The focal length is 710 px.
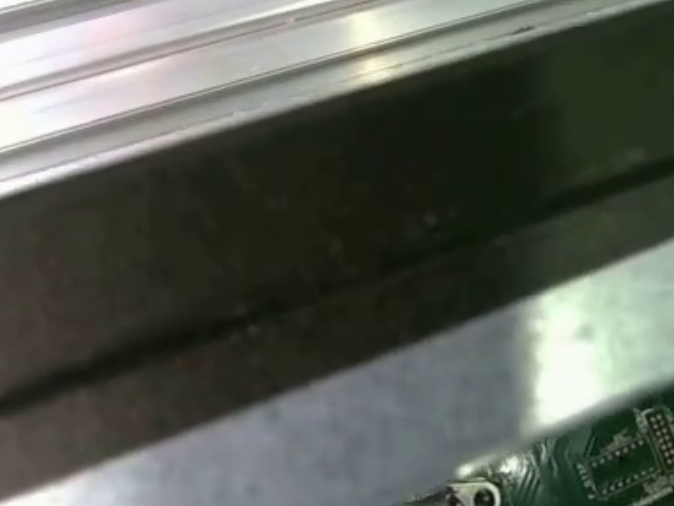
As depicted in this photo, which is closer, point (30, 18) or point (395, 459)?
point (395, 459)

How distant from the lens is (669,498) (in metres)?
0.20

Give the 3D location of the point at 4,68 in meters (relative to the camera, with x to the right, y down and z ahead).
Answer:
(-0.095, -0.053, 0.195)

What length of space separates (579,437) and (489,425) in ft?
0.57

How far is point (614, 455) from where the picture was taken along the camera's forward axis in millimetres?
194

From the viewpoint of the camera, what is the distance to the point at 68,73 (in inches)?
7.80

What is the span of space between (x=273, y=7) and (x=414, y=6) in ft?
0.15

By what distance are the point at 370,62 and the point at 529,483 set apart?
0.421 feet

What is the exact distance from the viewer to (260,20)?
211mm

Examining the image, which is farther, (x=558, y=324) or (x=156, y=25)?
(x=156, y=25)

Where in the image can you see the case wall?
(283,229)

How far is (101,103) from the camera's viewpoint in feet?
0.65

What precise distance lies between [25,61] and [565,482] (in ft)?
0.62

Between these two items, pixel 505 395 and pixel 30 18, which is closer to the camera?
pixel 505 395

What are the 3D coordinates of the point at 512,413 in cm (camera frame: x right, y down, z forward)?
(0.8, 0.8, 3.4)

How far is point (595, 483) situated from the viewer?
0.19m

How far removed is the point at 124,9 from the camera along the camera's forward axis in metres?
0.20

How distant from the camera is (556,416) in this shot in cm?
3.4
